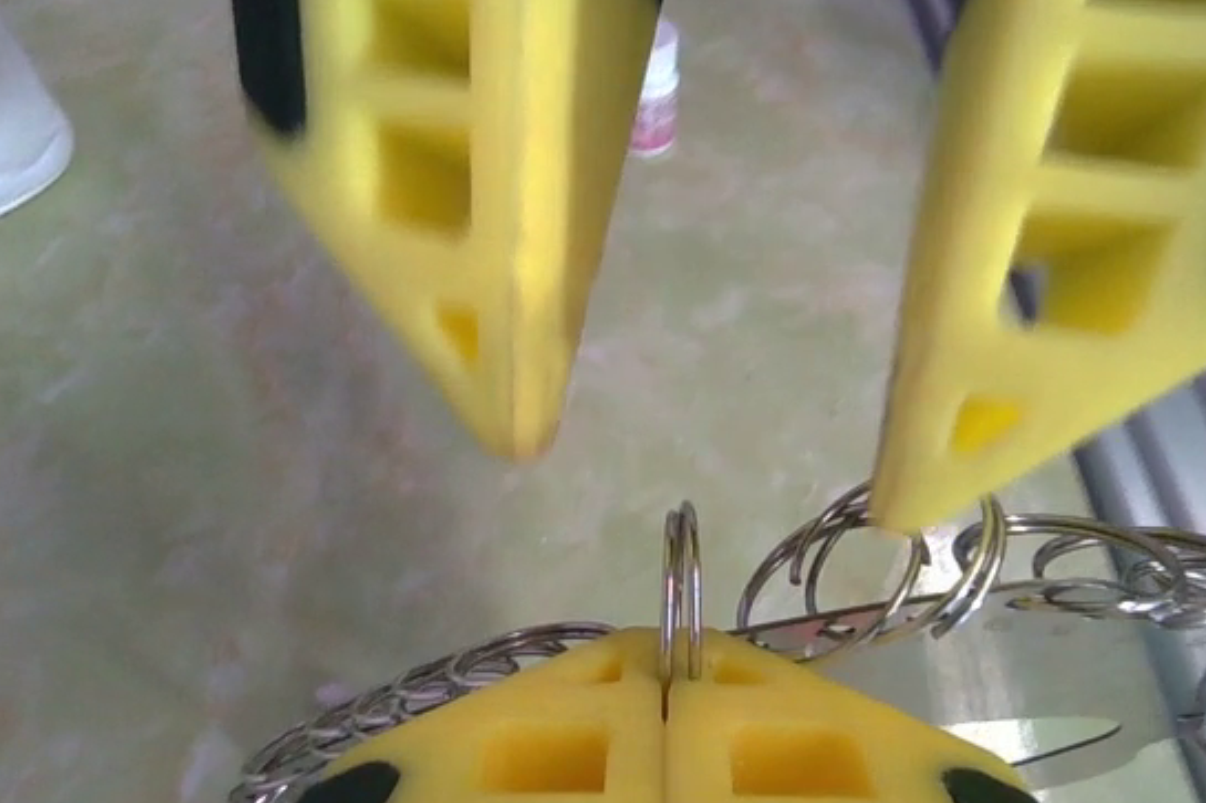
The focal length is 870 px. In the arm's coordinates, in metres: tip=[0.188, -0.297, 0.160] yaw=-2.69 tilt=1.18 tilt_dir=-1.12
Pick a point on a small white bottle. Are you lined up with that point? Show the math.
Small white bottle: pixel (651, 138)
Where the gripper would land if it went straight down: (665, 620)
Gap right in the image ≈ -0.008 m
Gap up in the image ≈ 0.260 m
Image right, in the arm's axes = (cos(yaw), sin(yaw)) = (cos(-2.69), sin(-2.69)) = (-0.900, -0.436)
Image up, in the arm's axes = (-sin(yaw), cos(yaw)) = (0.436, -0.900)
Move = gap right · image right + gap up · image up = -0.008 · (-0.900, -0.436) + 0.260 · (0.436, -0.900) = (0.121, -0.231) m
New position = tip + move = (0.188, -0.297) + (0.121, -0.231) = (0.309, -0.528) m
Length of the move = √(0.121² + (-0.231)²) = 0.261 m
Lined up (within 0.02 m)? 0.261 ≥ 0.02, so no
